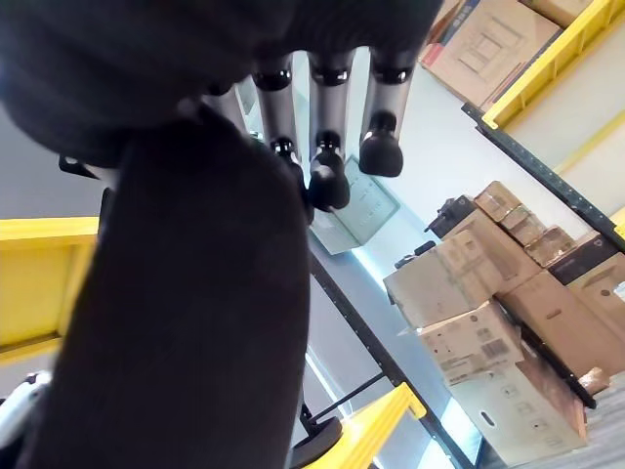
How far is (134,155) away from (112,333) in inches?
1.35

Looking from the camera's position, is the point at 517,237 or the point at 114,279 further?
the point at 517,237

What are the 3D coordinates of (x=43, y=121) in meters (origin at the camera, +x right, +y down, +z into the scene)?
(-0.051, -0.025, 0.062)

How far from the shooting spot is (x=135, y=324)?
0.058 metres

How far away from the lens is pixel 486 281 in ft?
3.914

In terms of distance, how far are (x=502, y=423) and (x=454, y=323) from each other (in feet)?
1.390

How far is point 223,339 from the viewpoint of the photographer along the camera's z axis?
6.5 centimetres

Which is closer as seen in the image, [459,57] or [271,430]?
[271,430]

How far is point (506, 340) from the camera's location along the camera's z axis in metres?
1.149

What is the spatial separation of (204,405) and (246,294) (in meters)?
0.023

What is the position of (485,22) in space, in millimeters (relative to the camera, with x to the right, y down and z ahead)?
(720, -864, 1174)

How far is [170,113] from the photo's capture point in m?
0.060

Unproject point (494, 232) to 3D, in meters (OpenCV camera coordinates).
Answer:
(0.857, -0.075, 1.345)

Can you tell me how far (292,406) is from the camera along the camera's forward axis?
7.6 cm

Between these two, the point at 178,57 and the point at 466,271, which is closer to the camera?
the point at 178,57

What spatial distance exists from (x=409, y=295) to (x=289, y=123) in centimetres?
127.7

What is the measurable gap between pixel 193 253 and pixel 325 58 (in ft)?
0.207

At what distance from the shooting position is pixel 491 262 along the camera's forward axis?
1292 mm

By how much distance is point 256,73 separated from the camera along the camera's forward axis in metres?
0.110

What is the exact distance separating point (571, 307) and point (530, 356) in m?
0.281

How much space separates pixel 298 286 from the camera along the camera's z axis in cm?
7.8
